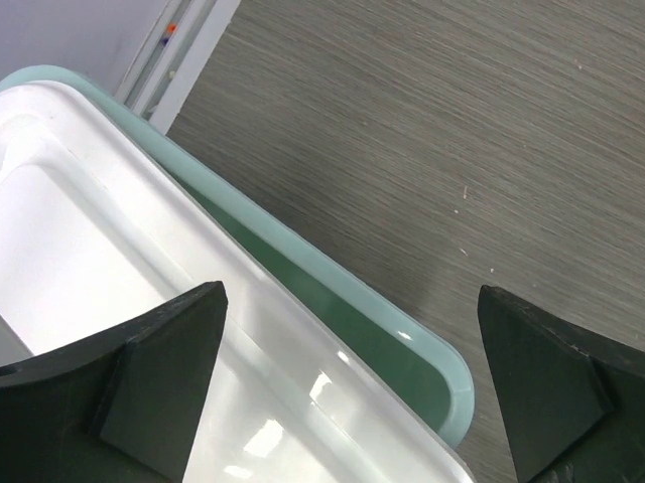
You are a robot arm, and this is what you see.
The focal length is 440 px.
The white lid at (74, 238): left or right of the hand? Should be left.
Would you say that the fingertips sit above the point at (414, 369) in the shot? Yes.
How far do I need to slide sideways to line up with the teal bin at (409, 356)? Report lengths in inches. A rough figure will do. Best guess: 1 inch to the right.
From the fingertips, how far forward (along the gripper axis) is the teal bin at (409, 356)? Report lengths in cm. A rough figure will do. That'd be 1 centimeter.
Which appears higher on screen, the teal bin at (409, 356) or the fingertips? The fingertips are higher in the image.
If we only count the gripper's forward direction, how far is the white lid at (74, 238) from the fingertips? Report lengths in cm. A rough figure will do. Close to 4 centimeters.
